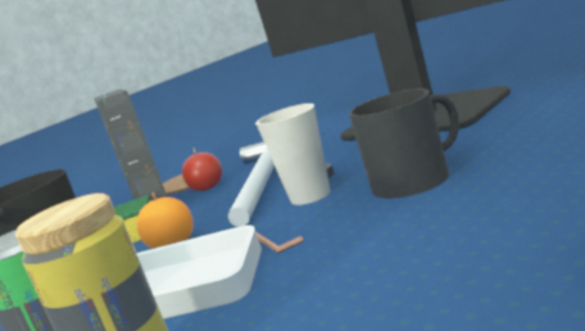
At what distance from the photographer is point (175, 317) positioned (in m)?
0.533

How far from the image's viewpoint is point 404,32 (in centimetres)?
87.2

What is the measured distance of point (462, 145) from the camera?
0.754 metres

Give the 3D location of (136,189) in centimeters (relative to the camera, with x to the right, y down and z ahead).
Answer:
(-22.0, 3.4, 84.3)

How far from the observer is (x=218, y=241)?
639 millimetres

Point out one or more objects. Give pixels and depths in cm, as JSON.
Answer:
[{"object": "hammer", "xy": [253, 184], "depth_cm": 78.2}, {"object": "jar", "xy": [99, 304], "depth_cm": 38.6}, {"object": "mug", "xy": [403, 141], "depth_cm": 62.9}]

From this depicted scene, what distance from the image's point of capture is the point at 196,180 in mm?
889

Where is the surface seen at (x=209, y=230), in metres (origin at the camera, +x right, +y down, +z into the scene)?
(-0.102, 0.079, 0.734)

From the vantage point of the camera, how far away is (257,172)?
82.7 centimetres

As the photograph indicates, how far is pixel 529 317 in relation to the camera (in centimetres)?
38.8

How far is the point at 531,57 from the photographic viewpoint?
1.113 m
